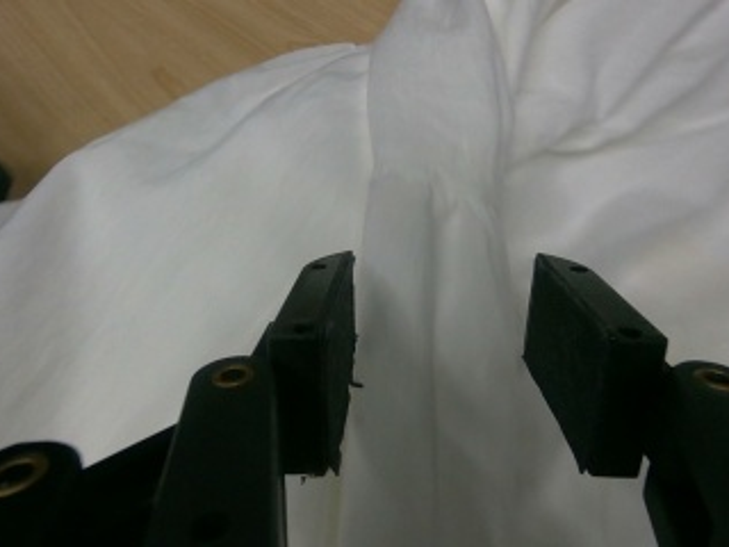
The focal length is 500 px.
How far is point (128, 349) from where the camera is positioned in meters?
0.157

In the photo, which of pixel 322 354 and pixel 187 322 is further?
pixel 187 322

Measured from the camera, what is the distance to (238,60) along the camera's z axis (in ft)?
0.777

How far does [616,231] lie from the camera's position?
0.181 m

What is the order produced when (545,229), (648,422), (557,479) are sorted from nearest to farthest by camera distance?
(648,422), (557,479), (545,229)

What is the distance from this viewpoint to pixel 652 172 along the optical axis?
0.636ft

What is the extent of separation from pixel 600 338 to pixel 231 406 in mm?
53

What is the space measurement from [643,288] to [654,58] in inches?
5.07

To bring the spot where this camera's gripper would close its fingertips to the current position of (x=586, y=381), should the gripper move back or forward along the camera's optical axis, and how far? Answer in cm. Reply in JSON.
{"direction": "back", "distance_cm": 3.6}

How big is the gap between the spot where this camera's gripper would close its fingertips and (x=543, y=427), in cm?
6.0

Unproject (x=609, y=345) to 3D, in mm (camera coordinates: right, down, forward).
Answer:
(35, 10, 69)

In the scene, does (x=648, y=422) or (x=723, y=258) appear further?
(x=723, y=258)

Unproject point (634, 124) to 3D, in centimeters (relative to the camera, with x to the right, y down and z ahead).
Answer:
(11.7, -6.5, 20.8)

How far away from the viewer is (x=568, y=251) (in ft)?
0.585

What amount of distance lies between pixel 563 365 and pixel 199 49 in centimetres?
23.0

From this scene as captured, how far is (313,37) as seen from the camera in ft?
0.801

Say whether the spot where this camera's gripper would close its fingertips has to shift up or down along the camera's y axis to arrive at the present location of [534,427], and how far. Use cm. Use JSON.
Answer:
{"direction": "down", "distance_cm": 3.8}

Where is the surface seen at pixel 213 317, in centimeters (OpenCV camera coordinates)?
(-4.9, 1.4, 16.4)

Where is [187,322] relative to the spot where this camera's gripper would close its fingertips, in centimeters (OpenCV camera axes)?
(-7.2, 0.9, 5.1)

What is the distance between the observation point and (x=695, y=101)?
0.215 metres

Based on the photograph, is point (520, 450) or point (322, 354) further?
point (520, 450)

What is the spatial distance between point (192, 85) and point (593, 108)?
0.589 feet

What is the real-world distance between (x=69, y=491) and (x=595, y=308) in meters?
0.075

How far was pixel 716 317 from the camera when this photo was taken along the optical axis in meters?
0.165

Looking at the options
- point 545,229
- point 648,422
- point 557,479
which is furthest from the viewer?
point 545,229

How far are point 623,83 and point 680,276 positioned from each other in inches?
3.94

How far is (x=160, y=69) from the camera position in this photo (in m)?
0.235
